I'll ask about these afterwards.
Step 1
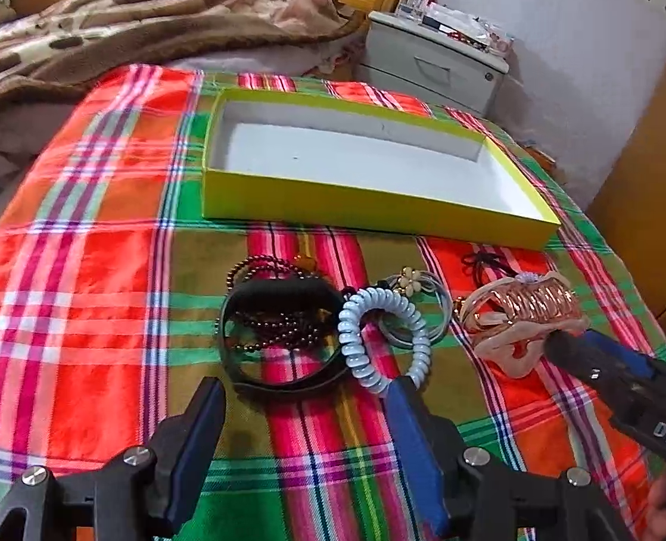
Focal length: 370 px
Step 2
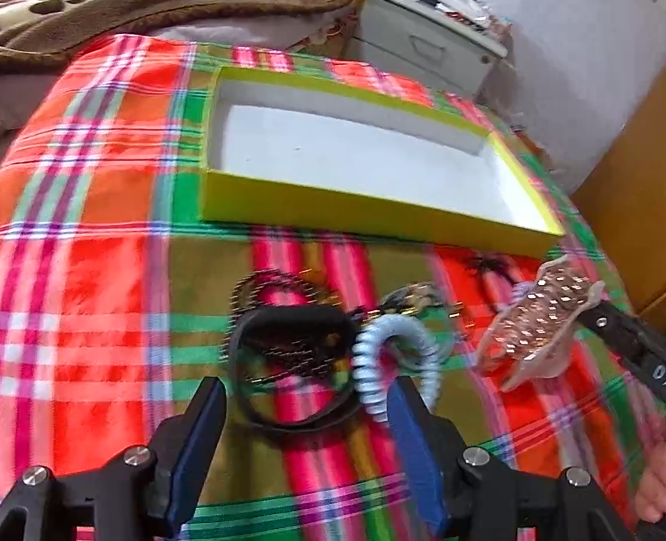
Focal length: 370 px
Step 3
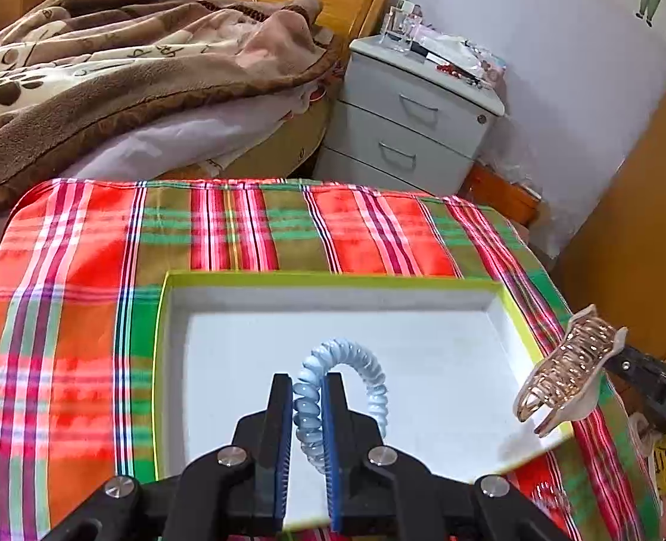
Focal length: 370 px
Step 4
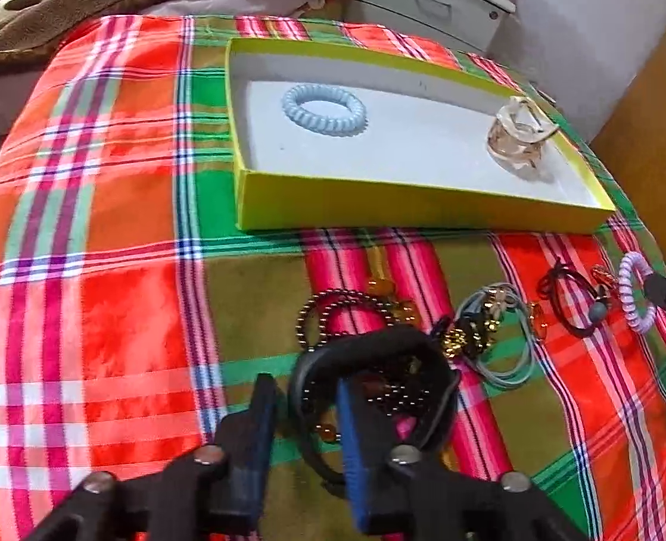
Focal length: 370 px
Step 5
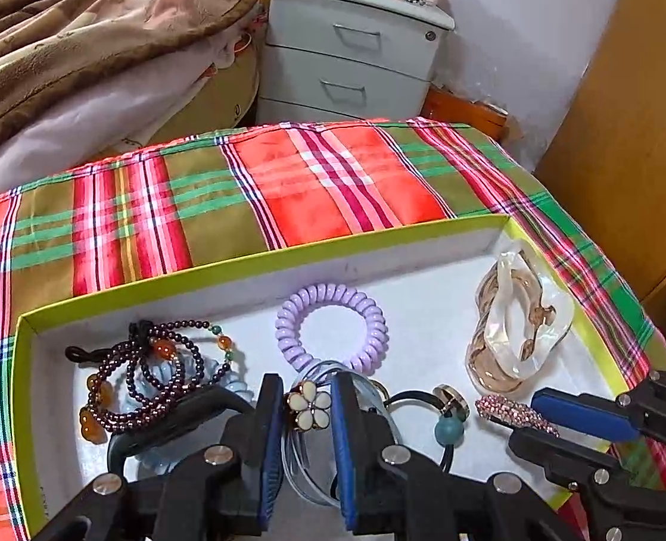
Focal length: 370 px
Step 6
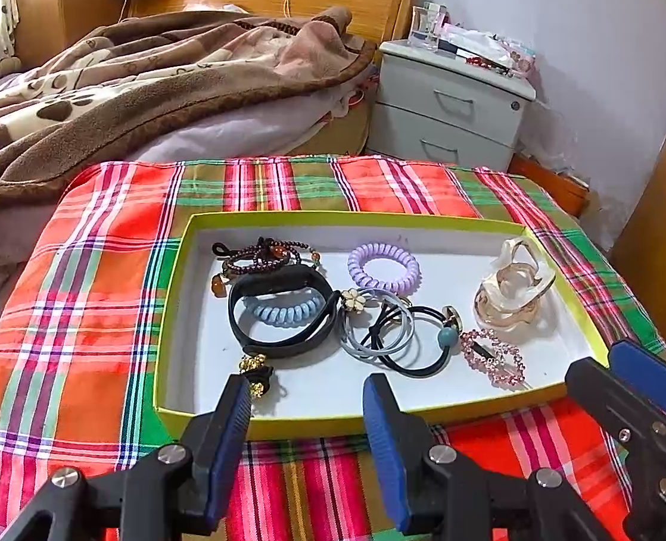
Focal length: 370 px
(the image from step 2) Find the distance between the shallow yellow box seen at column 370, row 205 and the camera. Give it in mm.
201 mm or so.
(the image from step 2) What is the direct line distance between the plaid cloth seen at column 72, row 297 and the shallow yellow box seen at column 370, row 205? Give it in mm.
160 mm or so.
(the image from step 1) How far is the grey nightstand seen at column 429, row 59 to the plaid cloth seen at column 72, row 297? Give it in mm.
Somewhere around 1003 mm.
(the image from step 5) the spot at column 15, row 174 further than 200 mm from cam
yes
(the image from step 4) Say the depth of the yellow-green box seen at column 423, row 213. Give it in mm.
174 mm from the camera.
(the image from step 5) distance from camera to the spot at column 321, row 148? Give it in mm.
Around 264 mm.
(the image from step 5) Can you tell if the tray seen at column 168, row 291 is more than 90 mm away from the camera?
yes
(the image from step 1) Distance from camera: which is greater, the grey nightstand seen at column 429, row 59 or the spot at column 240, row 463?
The grey nightstand seen at column 429, row 59 is the more distant one.
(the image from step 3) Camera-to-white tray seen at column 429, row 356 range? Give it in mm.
Somewhere near 266 mm.
